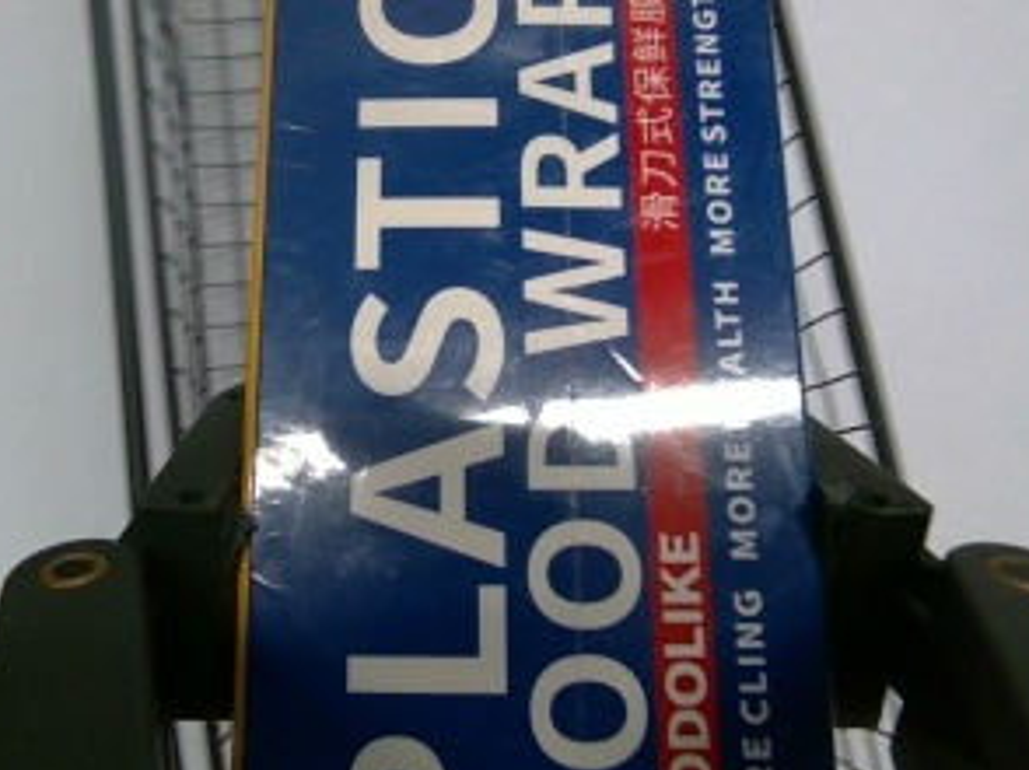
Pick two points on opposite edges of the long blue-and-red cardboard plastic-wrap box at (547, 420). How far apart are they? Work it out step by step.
Physical size ≈ 5.6 cm
Edges: (257, 420), (803, 420)
Size in the image = 803 - 257 = 546 px
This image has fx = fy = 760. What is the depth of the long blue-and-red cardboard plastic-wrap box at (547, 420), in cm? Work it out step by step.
Depth = focal length × physical size / size in the image = 760 × 5.6 / 546 = 7.8 cm
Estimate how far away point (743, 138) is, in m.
0.082
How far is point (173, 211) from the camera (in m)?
0.248
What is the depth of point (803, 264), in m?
0.249
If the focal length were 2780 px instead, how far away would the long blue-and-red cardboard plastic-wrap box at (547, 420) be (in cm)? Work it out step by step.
Depth = focal length × physical size / size in the image = 2780 × 5.6 / 546 = 28.5 cm
